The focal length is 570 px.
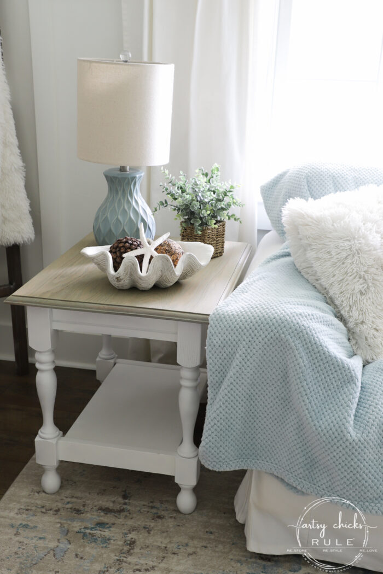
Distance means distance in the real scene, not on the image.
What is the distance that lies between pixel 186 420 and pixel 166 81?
2.99ft

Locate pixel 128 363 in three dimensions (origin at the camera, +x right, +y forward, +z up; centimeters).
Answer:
(-22, 199, -27)

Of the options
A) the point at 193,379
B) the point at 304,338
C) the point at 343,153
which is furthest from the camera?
the point at 343,153

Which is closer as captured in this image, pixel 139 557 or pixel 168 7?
pixel 139 557

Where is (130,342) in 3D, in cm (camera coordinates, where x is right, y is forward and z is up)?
(-24, 220, -21)

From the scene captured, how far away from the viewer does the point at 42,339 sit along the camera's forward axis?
1467 millimetres

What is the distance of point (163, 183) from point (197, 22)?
0.53m

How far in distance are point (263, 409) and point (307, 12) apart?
1.41 meters

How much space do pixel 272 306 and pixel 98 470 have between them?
81cm

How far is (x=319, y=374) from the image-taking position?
1218 millimetres

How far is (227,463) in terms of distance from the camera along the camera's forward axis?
4.32 feet

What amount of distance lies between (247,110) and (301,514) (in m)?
1.27

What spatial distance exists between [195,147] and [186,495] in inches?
44.7

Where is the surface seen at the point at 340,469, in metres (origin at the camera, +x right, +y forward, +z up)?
(0.32, 1.21, -0.39)

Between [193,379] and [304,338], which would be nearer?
[304,338]

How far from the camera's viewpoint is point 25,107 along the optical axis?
2092 millimetres

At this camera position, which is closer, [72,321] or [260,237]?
[72,321]

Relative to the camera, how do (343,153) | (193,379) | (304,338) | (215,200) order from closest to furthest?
(304,338) < (193,379) < (215,200) < (343,153)

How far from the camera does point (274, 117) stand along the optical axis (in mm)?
2049

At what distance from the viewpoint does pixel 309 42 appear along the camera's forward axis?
1.97 metres

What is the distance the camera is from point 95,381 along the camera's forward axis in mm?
2213

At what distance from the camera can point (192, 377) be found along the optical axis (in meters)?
1.44

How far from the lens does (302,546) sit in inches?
54.2
